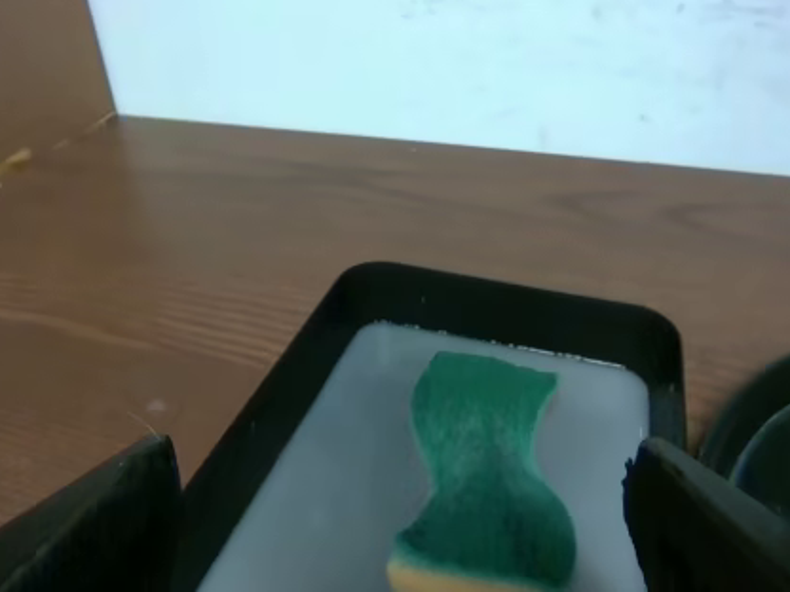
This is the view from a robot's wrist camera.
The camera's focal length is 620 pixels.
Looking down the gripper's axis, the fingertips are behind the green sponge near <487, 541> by 8.8 cm.
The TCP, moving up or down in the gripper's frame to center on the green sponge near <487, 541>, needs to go 12.7 cm down.
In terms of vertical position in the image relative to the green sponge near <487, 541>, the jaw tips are further up.
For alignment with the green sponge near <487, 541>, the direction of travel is right.
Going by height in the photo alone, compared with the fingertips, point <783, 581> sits lower.
